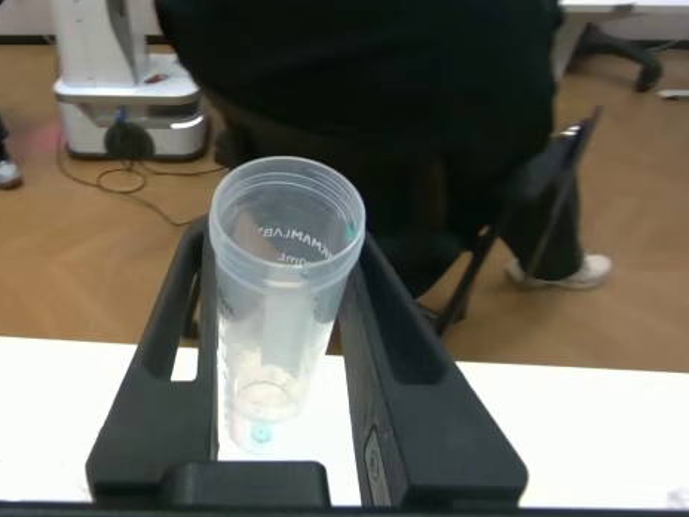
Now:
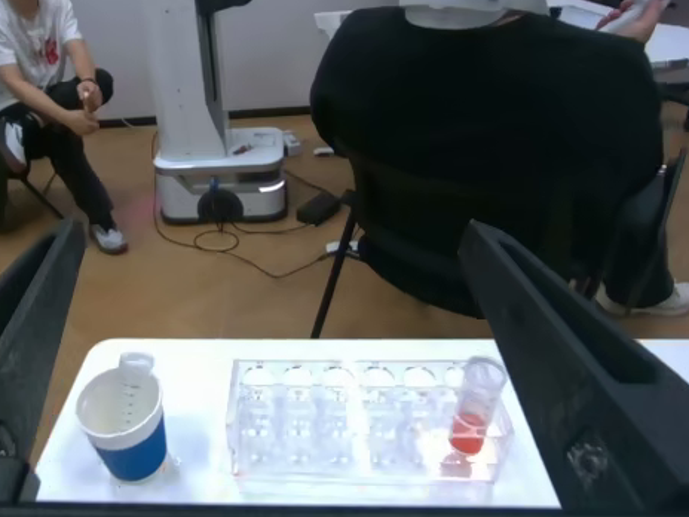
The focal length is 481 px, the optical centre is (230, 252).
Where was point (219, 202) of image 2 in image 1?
[126, 137]
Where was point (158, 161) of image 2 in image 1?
[58, 85]
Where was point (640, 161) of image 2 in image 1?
[523, 118]
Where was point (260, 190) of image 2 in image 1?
[172, 127]
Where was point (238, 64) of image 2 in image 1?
out of view
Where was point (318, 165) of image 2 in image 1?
hidden
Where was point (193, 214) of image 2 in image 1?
[99, 149]
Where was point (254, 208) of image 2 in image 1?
[167, 146]
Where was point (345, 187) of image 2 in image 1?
hidden
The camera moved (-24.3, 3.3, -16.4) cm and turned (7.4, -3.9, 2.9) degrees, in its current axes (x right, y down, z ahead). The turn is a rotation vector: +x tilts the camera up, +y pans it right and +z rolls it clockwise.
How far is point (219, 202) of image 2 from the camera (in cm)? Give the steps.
In image 1: (126, 137)
Lens distortion: small
Corrected for the turn = (126, 137) rotated by (-7.4, 3.9, -2.9) degrees = (158, 206)
Disparity in x = 158 - 219 = -61 px
Pixels from centre = 158 - 230 = -72 px
Depth = (focal length * move right - pixels from centre * move ahead) / disparity = (481 * (-24.3) - (-72) * (-16.4)) / (-61) = (-11688.3 - 1180.8) / (-61) = -12869.1 / (-61) = 211.0 cm
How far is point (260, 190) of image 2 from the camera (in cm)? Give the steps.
In image 1: (172, 127)
Lens distortion: small
Corrected for the turn = (172, 127) rotated by (-7.4, 3.9, -2.9) degrees = (202, 194)
Disparity in x = 202 - 260 = -58 px
Pixels from centre = 202 - 230 = -28 px
Depth = (focal length * move right - pixels from centre * move ahead) / disparity = (481 * (-24.3) - (-28) * (-16.4)) / (-58) = (-11688.3 - 459.2) / (-58) = -12147.5 / (-58) = 209.4 cm
